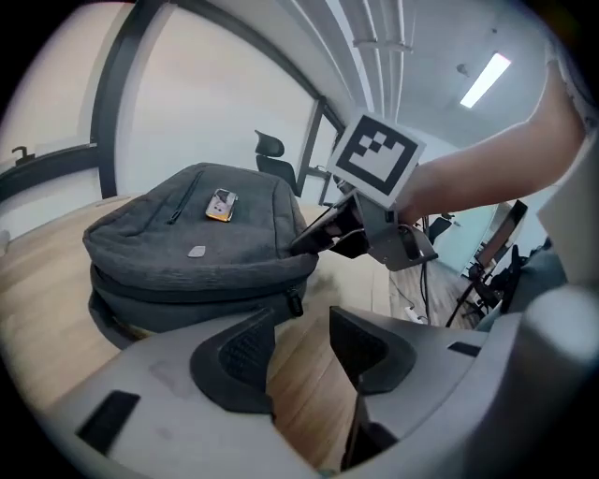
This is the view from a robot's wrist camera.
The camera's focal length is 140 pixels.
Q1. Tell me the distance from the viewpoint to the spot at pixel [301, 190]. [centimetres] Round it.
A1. 164cm

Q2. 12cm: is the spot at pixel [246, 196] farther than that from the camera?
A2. Yep

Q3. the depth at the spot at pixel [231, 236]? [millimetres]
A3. 191mm

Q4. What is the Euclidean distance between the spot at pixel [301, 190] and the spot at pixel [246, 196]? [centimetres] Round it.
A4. 145cm

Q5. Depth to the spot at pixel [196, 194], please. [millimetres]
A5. 224mm

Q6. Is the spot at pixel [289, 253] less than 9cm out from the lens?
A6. Nope

